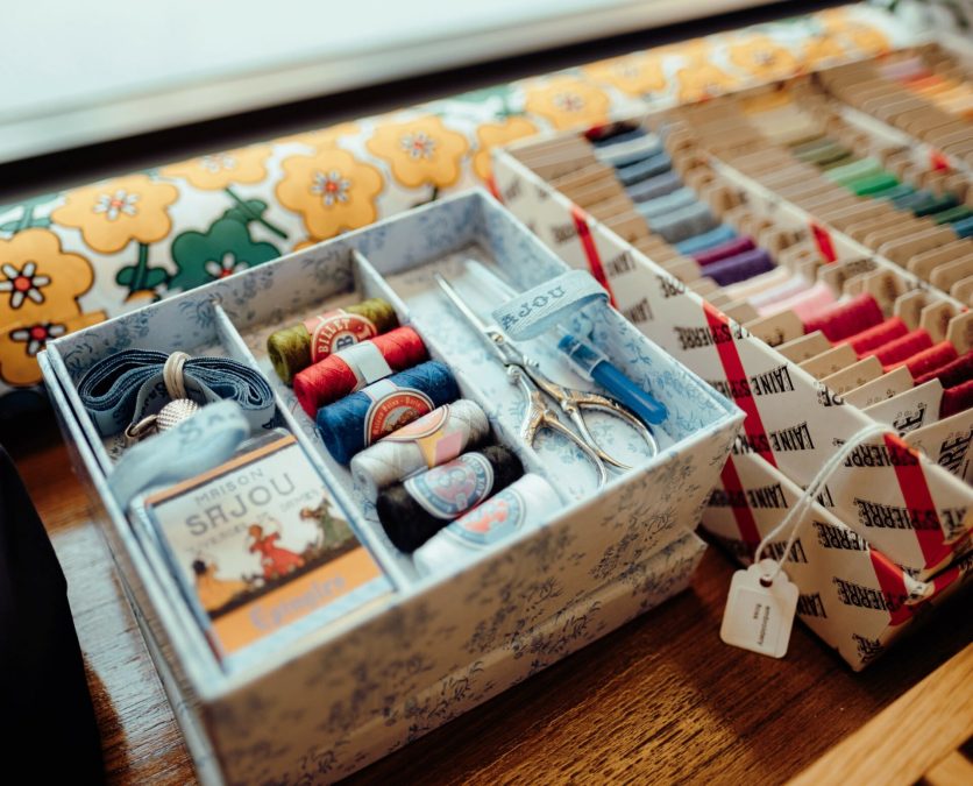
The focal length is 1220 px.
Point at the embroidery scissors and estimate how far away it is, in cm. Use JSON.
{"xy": [554, 393], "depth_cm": 36.6}
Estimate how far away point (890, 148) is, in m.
0.47
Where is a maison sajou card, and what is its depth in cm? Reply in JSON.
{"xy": [263, 545], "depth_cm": 30.8}
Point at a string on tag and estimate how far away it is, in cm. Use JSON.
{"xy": [809, 500], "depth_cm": 34.9}
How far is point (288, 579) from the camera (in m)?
0.30
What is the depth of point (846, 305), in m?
0.40
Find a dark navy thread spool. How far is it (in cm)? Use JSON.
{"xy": [444, 494], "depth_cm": 32.9}
